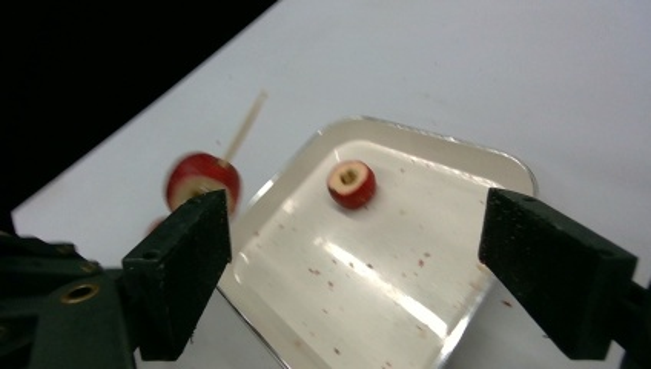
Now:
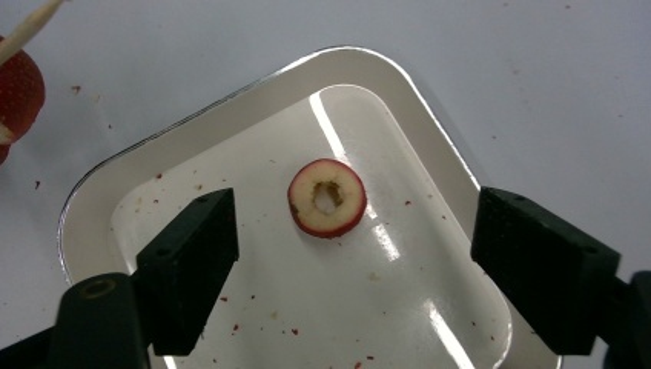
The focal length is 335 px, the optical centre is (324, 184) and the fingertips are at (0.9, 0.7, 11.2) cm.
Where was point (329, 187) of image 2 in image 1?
[347, 173]
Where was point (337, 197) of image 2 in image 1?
[353, 175]
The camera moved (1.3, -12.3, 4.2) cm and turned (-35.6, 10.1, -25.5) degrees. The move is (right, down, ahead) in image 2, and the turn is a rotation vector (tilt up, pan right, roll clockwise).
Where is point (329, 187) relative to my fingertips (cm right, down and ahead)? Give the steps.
In image 1: (347, 173)
Lens distortion: small
Corrected for the turn = (347, 173) rotated by (35.6, -10.1, 25.5) degrees = (344, -64)
Disparity in y = -64 - 187 = -251 px
Pixels from centre = -64 - 184 = -248 px
Depth = (focal length * move down - pixels from centre * move ahead) / disparity = (335 * (-12.3) - (-248) * 4.2) / (-251) = (-4120.5 - (-1041.6)) / (-251) = -3078.9 / (-251) = 12.3 cm
Right of the camera = (x - centre x) * depth / focal length = (329 - 324) * 12.3 / 335 = 0.2 cm
Down from the camera = (y - centre y) * depth / focal length = (187 - 184) * 12.3 / 335 = 0.1 cm
Offset = (right, down, depth) - fingertips = (0.2, 0.1, 12.3) - (0.9, 0.7, 11.2) = (-0.7, -0.6, 1.1) cm
Between the fingers? maybe
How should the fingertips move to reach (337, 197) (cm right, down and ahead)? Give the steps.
In image 1: (353, 175)
Lens distortion: small
Corrected for the turn = (353, 175) rotated by (35.6, -10.1, 25.5) degrees = (349, -57)
Disparity in y = -57 - 197 = -254 px
Pixels from centre = -57 - 184 = -241 px
Depth = (focal length * move down - pixels from centre * move ahead) / disparity = (335 * (-12.3) - (-241) * 4.2) / (-254) = (-4120.5 - (-1012.2)) / (-254) = -3108.3 / (-254) = 12.2 cm
Right of the camera = (x - centre x) * depth / focal length = (337 - 324) * 12.2 / 335 = 0.5 cm
Down from the camera = (y - centre y) * depth / focal length = (197 - 184) * 12.2 / 335 = 0.5 cm
Offset = (right, down, depth) - fingertips = (0.5, 0.5, 12.2) - (0.9, 0.7, 11.2) = (-0.4, -0.2, 1.0) cm
Between the fingers? maybe
